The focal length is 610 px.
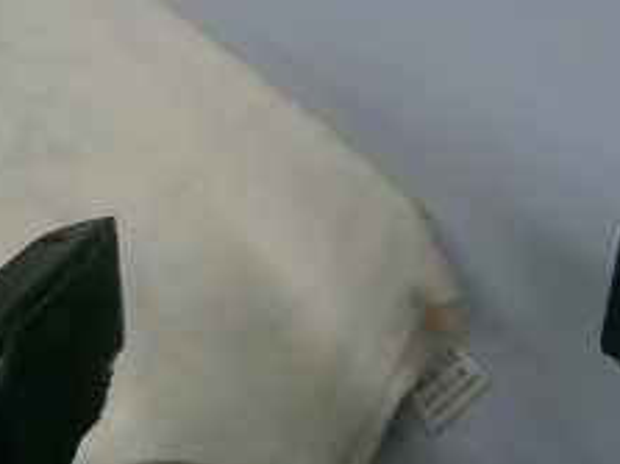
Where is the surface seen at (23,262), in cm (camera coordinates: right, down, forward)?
(-3.8, 0.4, 7.9)

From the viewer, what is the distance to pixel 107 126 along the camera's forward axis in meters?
0.176

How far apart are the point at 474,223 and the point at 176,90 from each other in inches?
3.75

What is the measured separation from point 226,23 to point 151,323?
0.100 metres

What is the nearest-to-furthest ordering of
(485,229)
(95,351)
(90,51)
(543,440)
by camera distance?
(95,351) → (543,440) → (485,229) → (90,51)

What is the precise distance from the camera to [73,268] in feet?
0.263

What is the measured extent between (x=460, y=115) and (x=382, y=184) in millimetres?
33

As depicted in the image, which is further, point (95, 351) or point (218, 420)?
point (218, 420)

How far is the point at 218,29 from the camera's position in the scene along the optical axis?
191mm

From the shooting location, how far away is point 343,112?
0.175 meters

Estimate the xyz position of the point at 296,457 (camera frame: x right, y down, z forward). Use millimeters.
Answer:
(-3, 50, 135)

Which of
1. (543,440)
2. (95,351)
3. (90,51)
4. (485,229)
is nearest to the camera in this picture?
(95,351)

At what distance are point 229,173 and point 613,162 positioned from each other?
0.343 feet

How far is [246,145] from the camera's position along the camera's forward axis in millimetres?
171

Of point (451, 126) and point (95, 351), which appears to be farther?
point (451, 126)

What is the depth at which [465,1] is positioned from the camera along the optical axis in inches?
7.52

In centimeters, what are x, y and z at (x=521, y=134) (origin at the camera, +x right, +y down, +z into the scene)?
(5.9, -2.7, 16.9)

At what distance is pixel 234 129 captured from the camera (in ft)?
0.569

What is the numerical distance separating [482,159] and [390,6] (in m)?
0.062

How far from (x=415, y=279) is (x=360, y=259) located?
0.048 feet

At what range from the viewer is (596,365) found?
0.141m

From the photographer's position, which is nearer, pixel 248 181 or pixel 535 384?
pixel 535 384

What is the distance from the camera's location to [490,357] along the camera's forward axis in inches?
5.64
